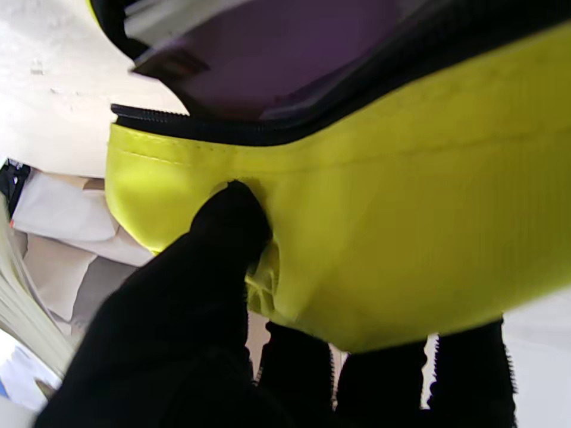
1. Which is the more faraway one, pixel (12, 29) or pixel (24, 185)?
Pixel (24, 185)
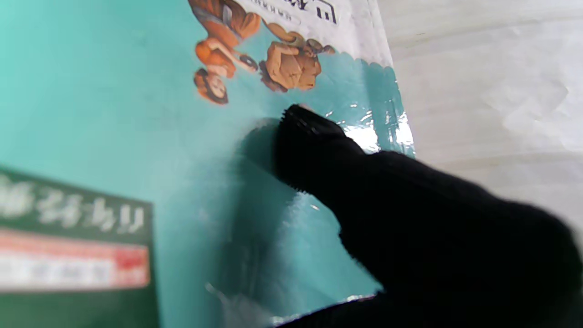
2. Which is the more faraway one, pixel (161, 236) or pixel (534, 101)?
Pixel (534, 101)
